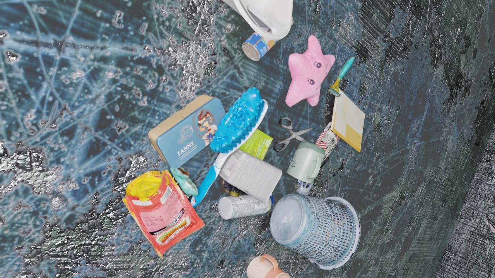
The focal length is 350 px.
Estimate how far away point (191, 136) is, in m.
0.732
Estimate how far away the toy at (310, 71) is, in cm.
94.5
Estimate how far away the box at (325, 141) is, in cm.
111.9
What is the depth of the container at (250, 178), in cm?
84.7
